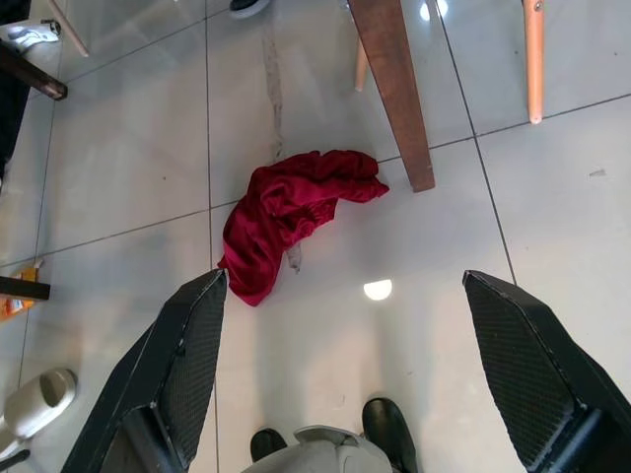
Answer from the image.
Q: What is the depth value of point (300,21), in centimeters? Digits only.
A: 99.8
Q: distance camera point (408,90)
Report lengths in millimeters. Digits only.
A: 415
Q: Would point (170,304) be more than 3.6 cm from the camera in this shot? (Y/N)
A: Y
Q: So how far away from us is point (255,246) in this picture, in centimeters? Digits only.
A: 80.3
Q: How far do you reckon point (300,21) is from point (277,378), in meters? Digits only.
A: 0.858
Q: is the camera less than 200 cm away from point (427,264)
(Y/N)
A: Y
